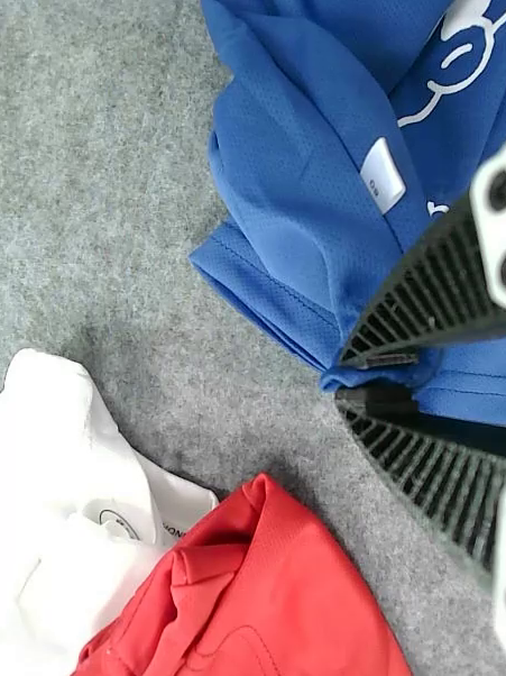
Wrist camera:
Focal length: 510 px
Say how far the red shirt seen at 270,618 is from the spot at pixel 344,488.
6.2 centimetres

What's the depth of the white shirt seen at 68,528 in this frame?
21.5 centimetres

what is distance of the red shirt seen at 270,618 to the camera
21.2 centimetres

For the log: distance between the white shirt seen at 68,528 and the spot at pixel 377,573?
13.4 centimetres

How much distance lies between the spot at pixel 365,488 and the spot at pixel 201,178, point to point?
14.9 centimetres

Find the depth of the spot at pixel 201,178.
21.7 centimetres

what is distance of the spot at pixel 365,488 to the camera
21.7 centimetres

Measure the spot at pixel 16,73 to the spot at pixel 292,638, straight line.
27.0 centimetres

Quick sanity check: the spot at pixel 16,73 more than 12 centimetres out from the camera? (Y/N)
Y

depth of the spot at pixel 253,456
22.4 centimetres

